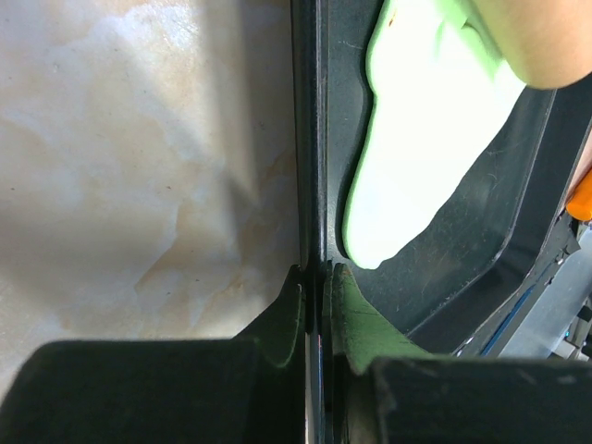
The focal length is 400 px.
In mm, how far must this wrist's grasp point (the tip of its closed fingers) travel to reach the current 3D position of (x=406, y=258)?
78

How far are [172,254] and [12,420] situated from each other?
0.290 ft

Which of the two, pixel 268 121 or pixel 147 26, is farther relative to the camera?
pixel 268 121

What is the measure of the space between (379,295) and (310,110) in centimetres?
13.4

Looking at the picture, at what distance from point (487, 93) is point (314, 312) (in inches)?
5.77

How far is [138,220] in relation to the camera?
10.8 centimetres

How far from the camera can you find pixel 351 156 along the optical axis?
0.485 feet

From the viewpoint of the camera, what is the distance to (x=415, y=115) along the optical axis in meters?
0.156

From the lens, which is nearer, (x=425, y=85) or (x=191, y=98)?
(x=191, y=98)

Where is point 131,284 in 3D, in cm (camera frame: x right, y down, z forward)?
(-4.6, 1.7, 11.5)

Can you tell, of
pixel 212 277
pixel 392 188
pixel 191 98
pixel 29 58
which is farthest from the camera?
pixel 392 188

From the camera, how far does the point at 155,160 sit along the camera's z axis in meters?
0.104

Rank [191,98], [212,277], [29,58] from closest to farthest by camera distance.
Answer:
[29,58] < [191,98] < [212,277]

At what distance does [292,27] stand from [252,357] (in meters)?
0.099

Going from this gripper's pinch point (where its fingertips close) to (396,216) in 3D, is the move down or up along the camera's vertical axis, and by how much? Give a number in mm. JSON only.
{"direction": "up", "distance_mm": 22}

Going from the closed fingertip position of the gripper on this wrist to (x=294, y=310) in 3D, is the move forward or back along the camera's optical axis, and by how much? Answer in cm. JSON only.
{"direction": "back", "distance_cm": 4.8}

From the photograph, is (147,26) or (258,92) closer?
(147,26)

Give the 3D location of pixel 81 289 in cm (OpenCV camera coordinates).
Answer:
(-5.5, 1.8, 10.6)

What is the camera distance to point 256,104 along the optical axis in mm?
115

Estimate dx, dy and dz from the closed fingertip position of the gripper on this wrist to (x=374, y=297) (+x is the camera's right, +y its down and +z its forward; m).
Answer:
(0.030, 0.020, 0.055)

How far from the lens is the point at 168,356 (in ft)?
0.113

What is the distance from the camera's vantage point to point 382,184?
162 millimetres

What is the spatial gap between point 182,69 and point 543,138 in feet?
0.841

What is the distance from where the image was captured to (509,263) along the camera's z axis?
0.301 metres

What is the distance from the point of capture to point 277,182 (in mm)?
132

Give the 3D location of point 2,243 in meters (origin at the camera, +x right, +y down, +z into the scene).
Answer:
(-0.064, 0.005, 0.091)

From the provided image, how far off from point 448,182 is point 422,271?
0.189 feet
